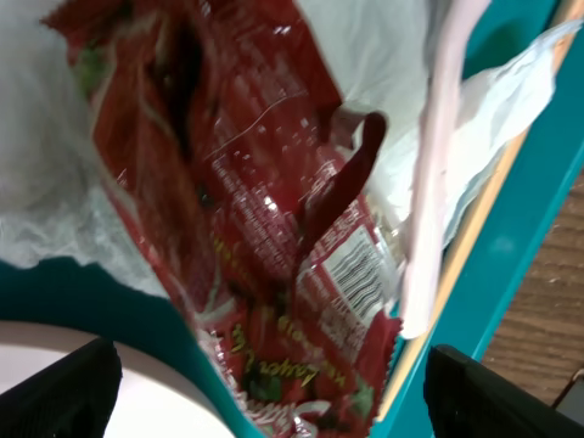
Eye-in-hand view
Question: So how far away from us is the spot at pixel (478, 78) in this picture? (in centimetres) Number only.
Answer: 12

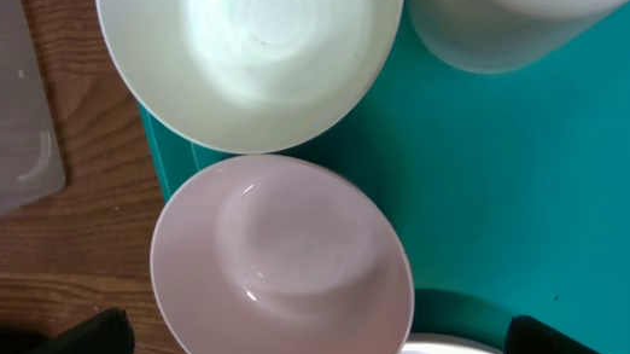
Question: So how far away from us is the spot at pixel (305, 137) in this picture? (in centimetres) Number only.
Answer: 15

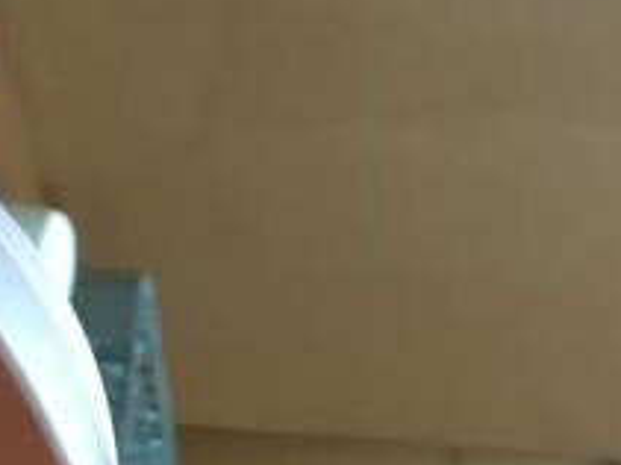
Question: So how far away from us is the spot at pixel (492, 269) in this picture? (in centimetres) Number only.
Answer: 91

